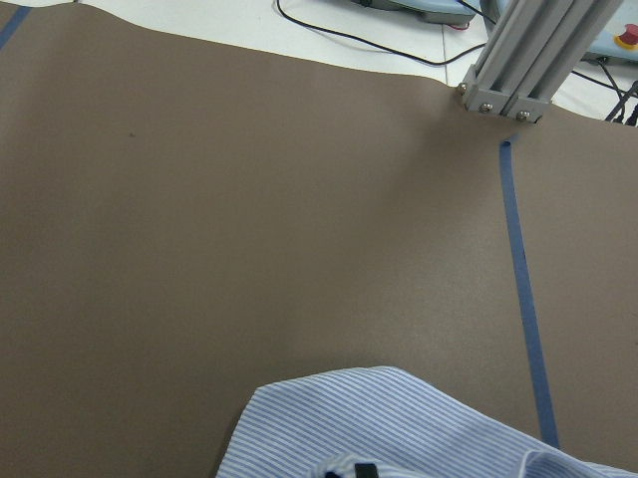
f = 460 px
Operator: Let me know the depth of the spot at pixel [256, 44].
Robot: Around 561mm.
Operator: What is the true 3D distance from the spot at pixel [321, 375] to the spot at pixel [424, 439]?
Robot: Around 61mm.
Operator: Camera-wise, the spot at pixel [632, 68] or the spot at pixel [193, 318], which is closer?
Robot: The spot at pixel [193, 318].
